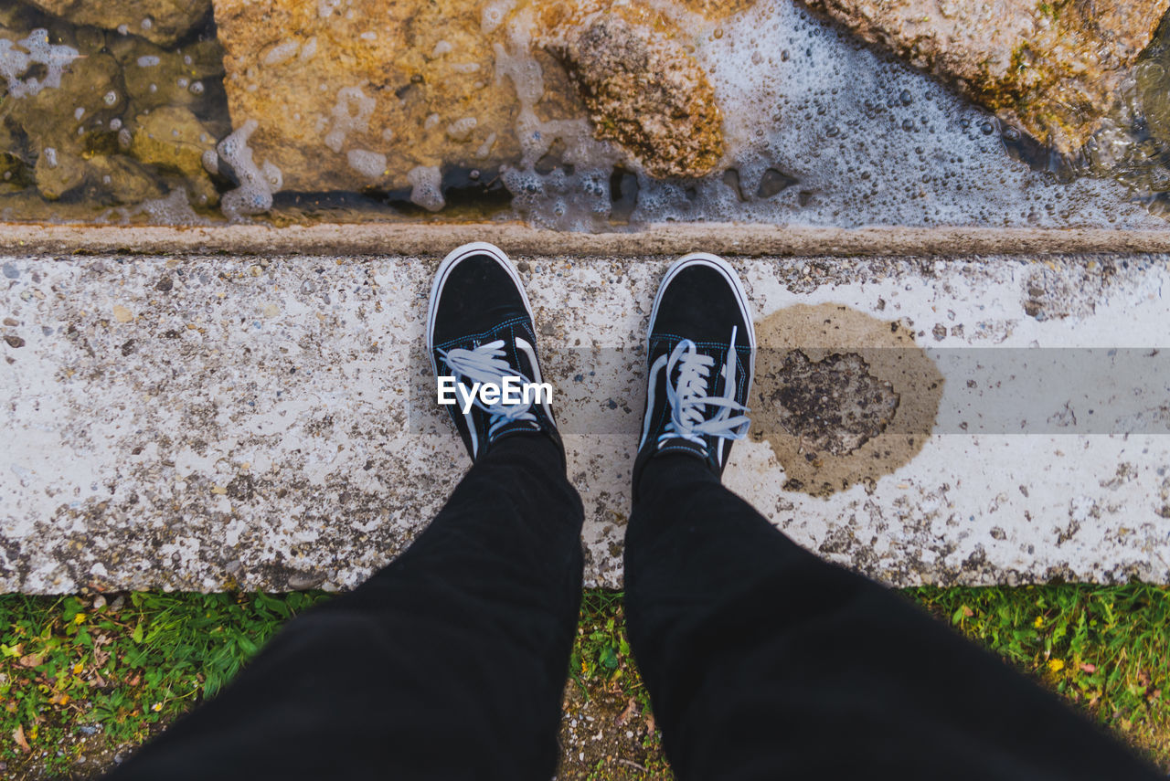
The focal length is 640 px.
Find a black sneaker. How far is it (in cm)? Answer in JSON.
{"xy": [698, 364], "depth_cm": 64.2}
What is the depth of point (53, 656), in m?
0.624
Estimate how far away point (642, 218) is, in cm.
71.9
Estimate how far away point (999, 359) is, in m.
0.627
